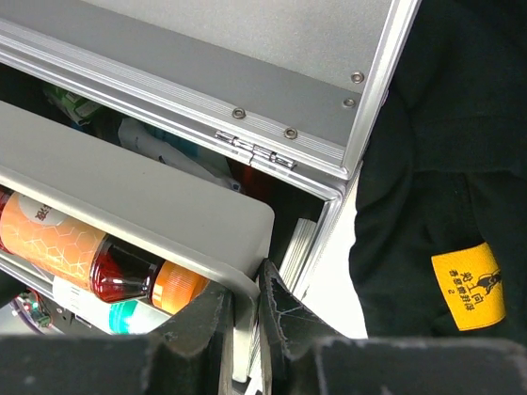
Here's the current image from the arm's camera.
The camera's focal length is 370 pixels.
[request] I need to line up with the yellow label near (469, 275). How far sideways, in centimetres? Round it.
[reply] Right by 12 centimetres
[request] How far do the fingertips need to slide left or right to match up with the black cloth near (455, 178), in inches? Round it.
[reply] Right by 4 inches
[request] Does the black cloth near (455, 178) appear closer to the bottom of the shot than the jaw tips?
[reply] No
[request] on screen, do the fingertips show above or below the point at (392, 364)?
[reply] Above
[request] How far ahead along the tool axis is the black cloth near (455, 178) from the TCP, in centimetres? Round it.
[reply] 6 centimetres
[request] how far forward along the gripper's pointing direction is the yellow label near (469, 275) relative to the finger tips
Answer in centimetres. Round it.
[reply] 2 centimetres
